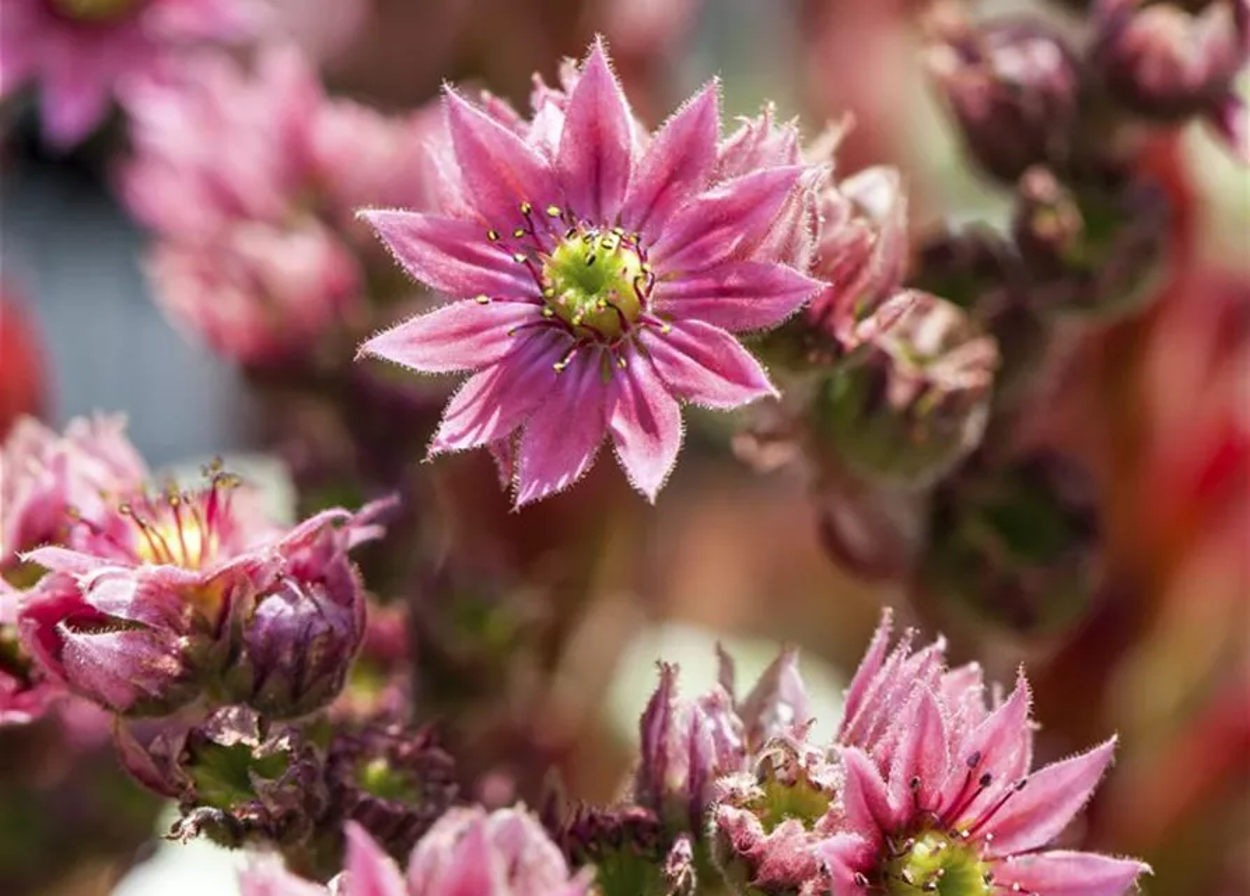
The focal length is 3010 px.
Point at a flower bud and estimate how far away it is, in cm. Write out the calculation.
Pixel: (909, 392)
Edge pixels: (861, 475), (959, 308)
Size in pixels = sqrt((959 - 861)^2 + (475 - 308)^2) = 194 px
True size ≈ 1.1 cm
Distance from the camera = focal length * true size / size in pixels = 3010 * 1.1 / 194 = 17.1 cm
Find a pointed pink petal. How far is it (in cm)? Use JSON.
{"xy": [454, 336], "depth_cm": 15.4}
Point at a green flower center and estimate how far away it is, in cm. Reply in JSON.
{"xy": [597, 283], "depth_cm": 16.0}
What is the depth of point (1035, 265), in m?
0.18
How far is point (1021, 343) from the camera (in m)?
0.18
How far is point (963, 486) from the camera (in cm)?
18.4
